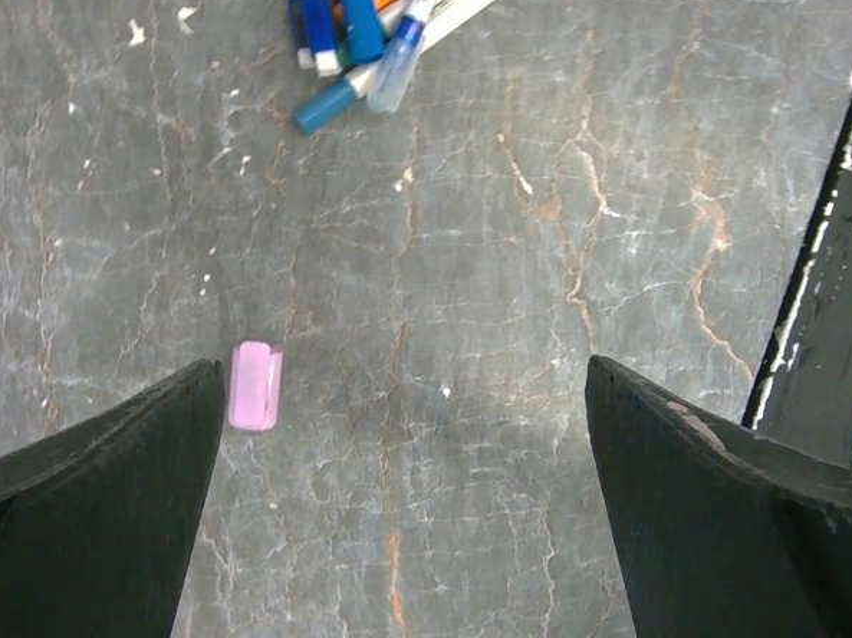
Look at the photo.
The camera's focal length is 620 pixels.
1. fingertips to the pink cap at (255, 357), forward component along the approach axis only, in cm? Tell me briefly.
About 8.4 cm, forward only.
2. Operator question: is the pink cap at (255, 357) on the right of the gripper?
No.
